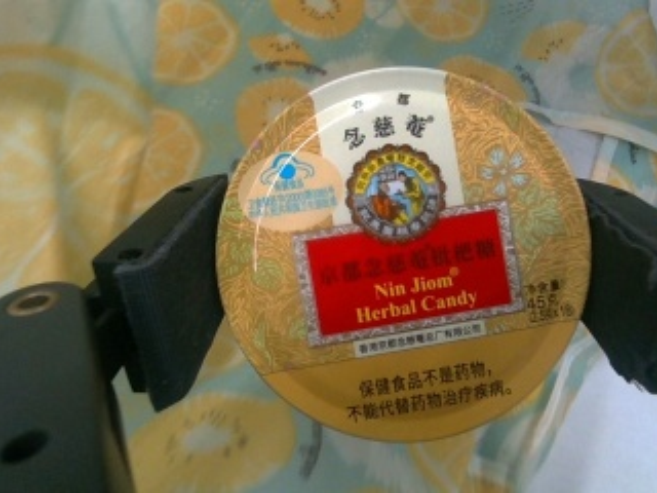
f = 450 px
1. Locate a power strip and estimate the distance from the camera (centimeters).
The camera can't see the power strip from here.
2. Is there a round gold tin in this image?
yep
